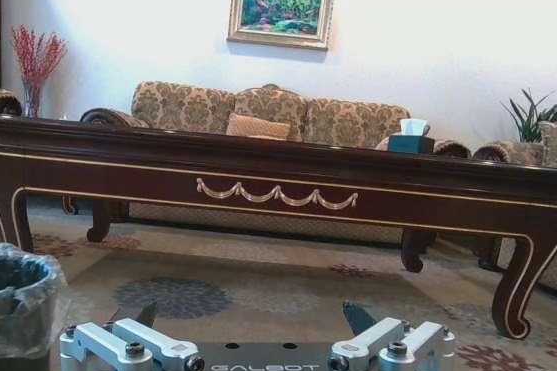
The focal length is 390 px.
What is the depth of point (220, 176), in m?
1.107
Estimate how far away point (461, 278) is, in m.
1.827
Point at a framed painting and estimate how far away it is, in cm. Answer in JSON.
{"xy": [275, 10], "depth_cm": 304.5}
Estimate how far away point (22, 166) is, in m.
1.114
